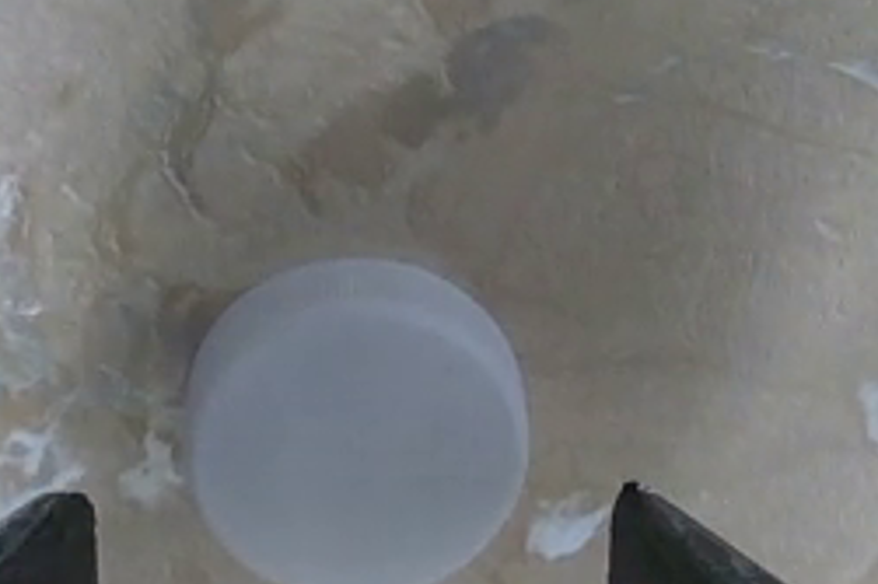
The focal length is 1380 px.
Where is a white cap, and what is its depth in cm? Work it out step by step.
Pixel: (358, 389)
Edge pixels: (190, 430), (526, 430)
Span in pixels = 526 - 190 = 336 px
True span ~ 3.8 cm
Depth = focal length * true span / span in pixels = 1380 * 3.8 / 336 = 15.6 cm
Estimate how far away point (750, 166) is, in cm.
15.4
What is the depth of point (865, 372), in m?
0.17
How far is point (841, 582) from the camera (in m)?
0.18
